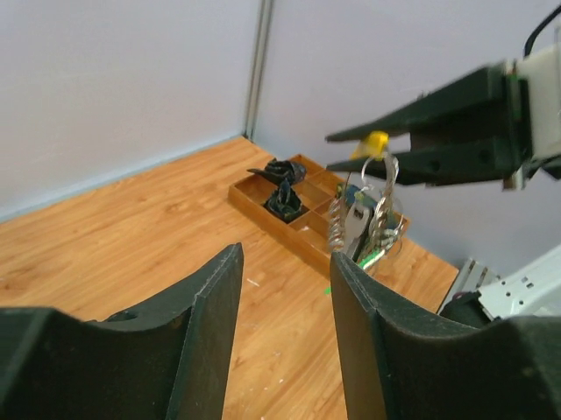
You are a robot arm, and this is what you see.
Could the gripper sweep through the whole left half of the photo and hit the yellow tag at (374, 143)? No
The yellow tag at (374, 143) lands on which side, right or left, if the image is flipped top-to-bottom? Right
Which answer, right or left, is the true side of the gripper where the small silver key at (359, 214) sits in the camera view? Right
From the camera's view, does the small silver key at (359, 214) add to the count of things on the gripper's left side? No
